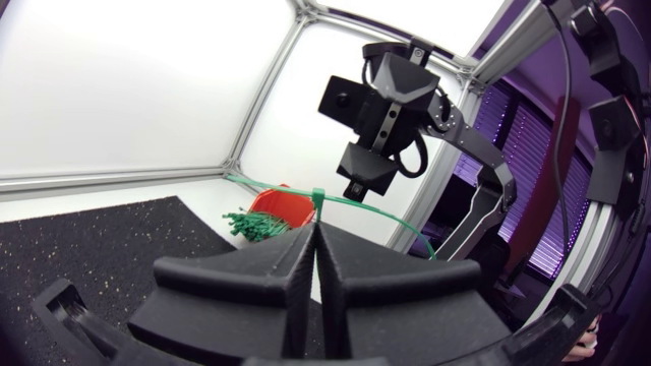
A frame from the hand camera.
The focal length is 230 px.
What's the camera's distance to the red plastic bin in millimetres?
Approx. 729 millimetres.
